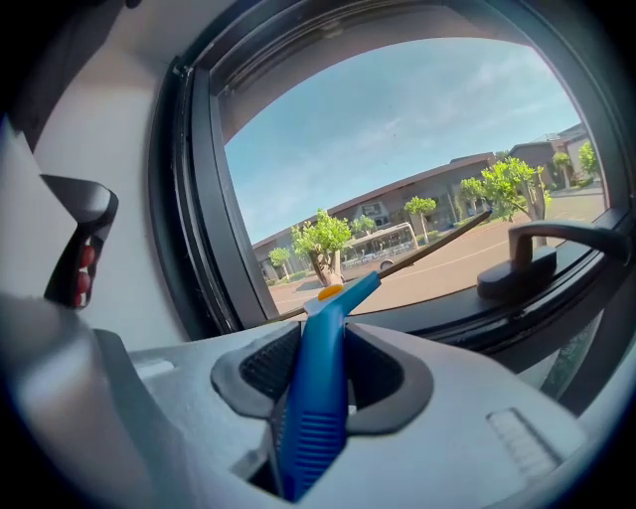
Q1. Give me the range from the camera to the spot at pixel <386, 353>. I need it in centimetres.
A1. 6.1

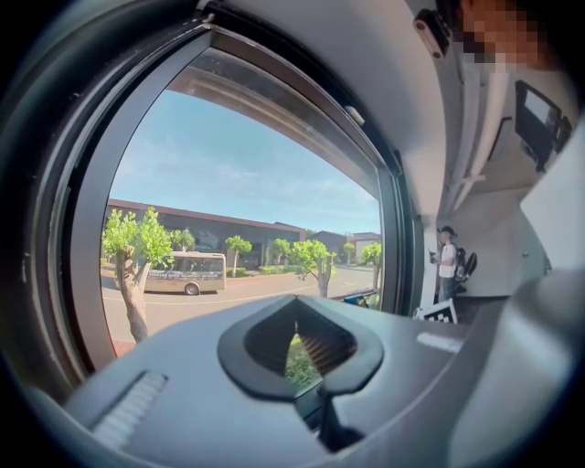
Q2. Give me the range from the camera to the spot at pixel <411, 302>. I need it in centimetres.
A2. 44.4

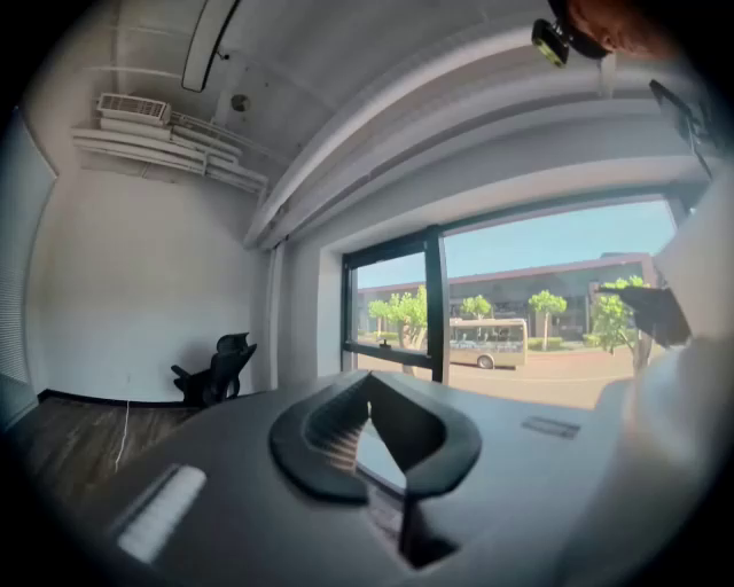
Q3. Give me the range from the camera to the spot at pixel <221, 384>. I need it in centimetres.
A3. 95.5

